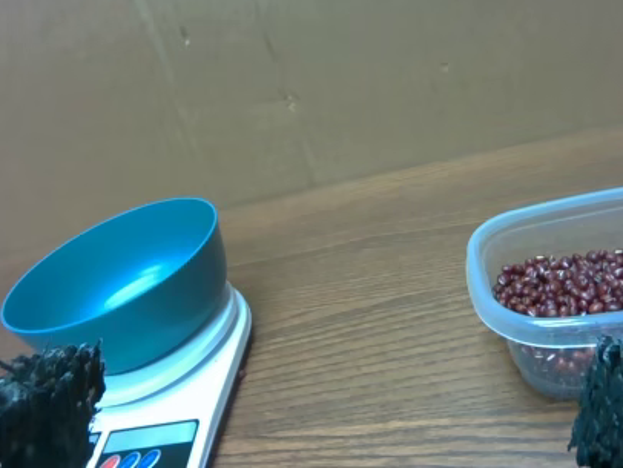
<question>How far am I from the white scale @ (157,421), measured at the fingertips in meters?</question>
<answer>0.289 m</answer>
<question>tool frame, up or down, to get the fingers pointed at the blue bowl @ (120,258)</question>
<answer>Down</answer>
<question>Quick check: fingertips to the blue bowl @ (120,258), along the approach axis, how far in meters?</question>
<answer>0.311 m</answer>
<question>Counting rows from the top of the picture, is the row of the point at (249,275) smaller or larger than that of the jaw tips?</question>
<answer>Smaller</answer>
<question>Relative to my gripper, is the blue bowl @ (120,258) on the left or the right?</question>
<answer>Left</answer>
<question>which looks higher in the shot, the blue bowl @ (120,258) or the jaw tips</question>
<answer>The blue bowl @ (120,258)</answer>
